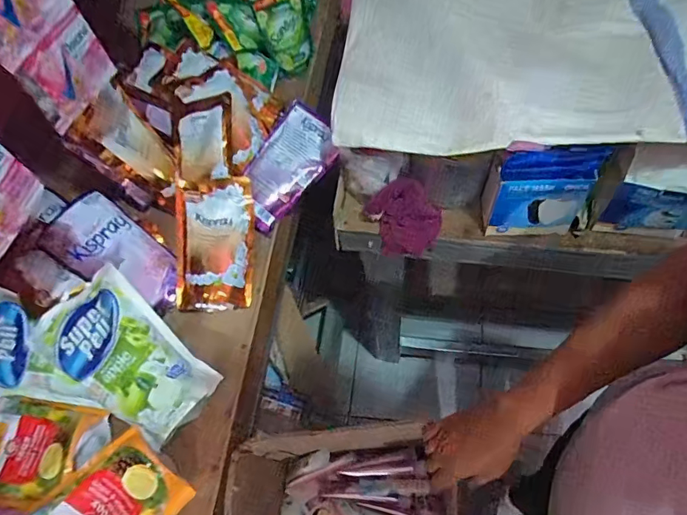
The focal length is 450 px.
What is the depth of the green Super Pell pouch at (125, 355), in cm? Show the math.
Edge pixels: (51, 309), (175, 433)
True span: about 22.3 cm
Span in the image = sqrt((175 - 51)^2 + (433 - 309)^2) = 175 px
Distance from the camera = focal length * true span / span in the image = 450 * 22.3 / 175 = 57.3 cm
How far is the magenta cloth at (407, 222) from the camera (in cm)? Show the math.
Edge pixels: (383, 188), (428, 249)
True span: about 11.8 cm
Span in the image = sqrt((428 - 383)^2 + (249 - 188)^2) = 76 px
Distance from the camera = focal length * true span / span in the image = 450 * 11.8 / 76 = 69.9 cm
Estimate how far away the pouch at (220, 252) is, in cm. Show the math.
Edge pixels: (215, 182), (217, 311)
True span: about 18.8 cm
Span in the image = sqrt((217 - 215)^2 + (311 - 182)^2) = 129 px
Distance from the camera = focal length * true span / span in the image = 450 * 18.8 / 129 = 65.6 cm
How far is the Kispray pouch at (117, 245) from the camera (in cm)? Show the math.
Edge pixels: (56, 216), (173, 304)
True span: about 20.7 cm
Span in the image = sqrt((173 - 56)^2 + (304 - 216)^2) = 146 px
Distance from the camera = focal length * true span / span in the image = 450 * 20.7 / 146 = 63.8 cm
